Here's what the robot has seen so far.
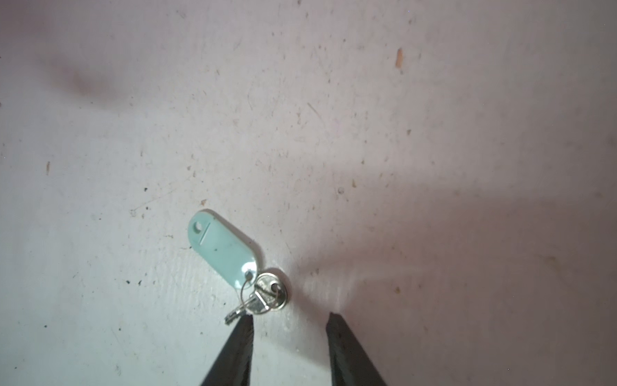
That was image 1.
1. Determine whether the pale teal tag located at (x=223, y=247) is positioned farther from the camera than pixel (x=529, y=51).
yes
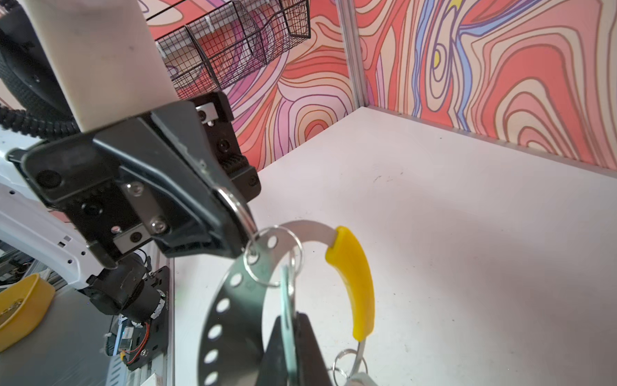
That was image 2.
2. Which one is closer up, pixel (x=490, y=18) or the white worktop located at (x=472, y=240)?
the white worktop located at (x=472, y=240)
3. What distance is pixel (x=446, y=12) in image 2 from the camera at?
50.3 cm
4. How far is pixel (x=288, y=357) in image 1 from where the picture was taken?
11.4 cm
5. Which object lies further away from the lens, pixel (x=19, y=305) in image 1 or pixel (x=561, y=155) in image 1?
pixel (x=19, y=305) in image 1
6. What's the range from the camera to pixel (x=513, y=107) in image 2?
48.3 cm
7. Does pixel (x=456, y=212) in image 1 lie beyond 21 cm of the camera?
no
